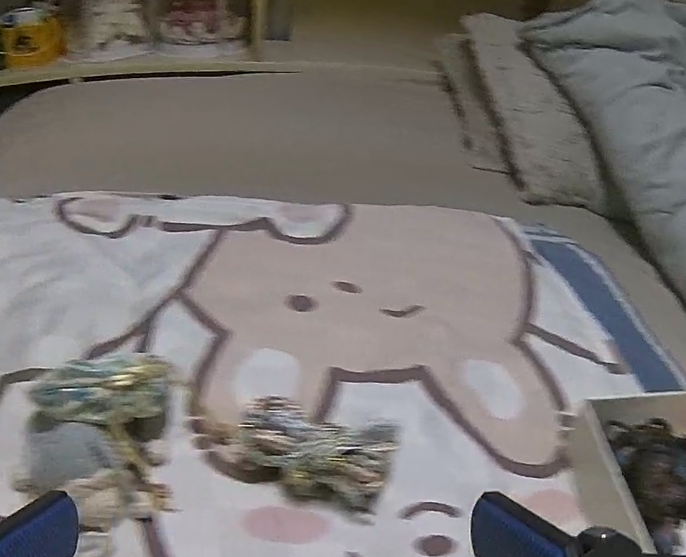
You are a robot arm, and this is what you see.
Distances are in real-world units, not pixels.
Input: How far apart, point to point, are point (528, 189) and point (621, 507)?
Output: Around 21.9 in, point to point.
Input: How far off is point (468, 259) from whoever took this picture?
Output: It's 22.5 in away.
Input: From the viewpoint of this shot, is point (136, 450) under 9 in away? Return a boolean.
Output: False
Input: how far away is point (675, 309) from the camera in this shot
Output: I'd estimate 24.1 in.
